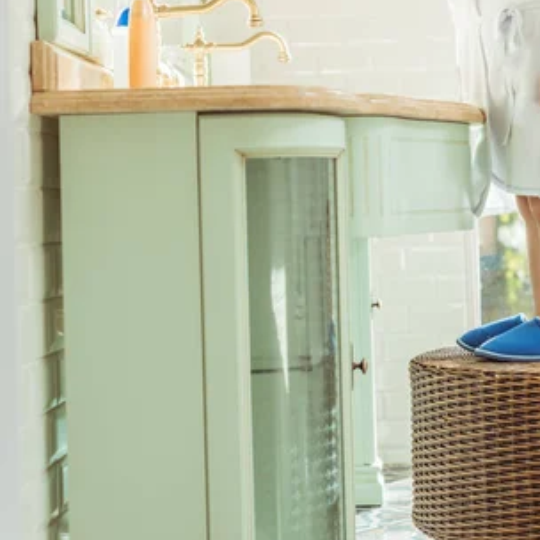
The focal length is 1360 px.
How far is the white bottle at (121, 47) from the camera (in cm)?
230.9
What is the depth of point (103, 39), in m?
2.396
